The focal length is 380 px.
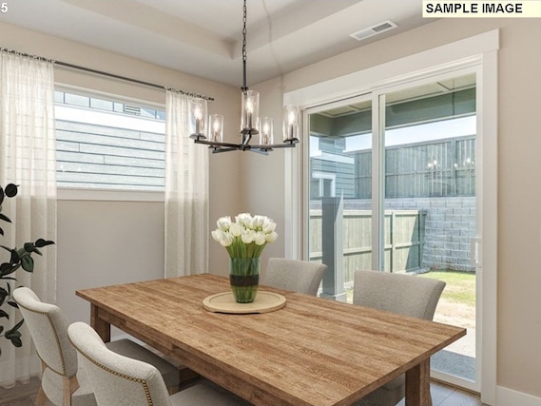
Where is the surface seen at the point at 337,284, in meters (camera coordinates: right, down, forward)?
(0.62, 0.77, 3.57)

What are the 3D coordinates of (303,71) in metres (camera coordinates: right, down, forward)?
(0.32, -1.28, 3.72)

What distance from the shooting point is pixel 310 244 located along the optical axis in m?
3.84

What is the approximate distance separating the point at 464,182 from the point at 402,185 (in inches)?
18.5

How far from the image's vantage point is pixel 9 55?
2.78 meters

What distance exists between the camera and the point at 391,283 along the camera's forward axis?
217 centimetres

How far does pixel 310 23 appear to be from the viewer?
9.35 feet

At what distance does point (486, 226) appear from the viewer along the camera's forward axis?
8.30ft

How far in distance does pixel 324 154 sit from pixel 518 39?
1758mm

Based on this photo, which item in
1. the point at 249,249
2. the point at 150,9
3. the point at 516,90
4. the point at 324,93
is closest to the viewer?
the point at 249,249

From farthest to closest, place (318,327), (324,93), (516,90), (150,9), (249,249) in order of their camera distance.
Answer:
(324,93), (150,9), (516,90), (249,249), (318,327)

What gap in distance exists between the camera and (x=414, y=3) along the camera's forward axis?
2546 millimetres

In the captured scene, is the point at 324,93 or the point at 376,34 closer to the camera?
the point at 376,34

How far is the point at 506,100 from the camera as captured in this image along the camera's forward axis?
96.7 inches

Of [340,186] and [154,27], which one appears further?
[340,186]

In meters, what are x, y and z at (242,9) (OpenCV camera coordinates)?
(-0.21, -1.49, 2.93)

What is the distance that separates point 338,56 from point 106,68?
204 cm

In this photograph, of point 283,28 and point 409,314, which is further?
point 283,28

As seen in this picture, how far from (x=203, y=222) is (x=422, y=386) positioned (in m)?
2.71

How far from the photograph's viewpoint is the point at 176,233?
361cm

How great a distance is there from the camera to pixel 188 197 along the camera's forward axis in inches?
146

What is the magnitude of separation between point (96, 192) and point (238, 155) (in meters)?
1.64

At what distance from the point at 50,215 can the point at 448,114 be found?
3.11 m
